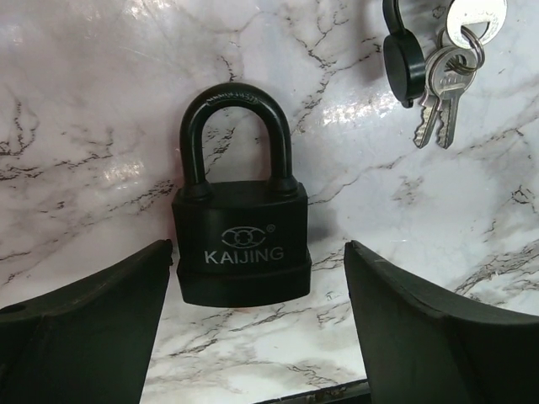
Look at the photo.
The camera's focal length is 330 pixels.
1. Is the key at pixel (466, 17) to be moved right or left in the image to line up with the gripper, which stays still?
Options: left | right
left
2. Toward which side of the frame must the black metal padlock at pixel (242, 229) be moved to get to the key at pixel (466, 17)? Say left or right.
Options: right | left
right
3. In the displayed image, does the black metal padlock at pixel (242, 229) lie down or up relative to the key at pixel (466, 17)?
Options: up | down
down
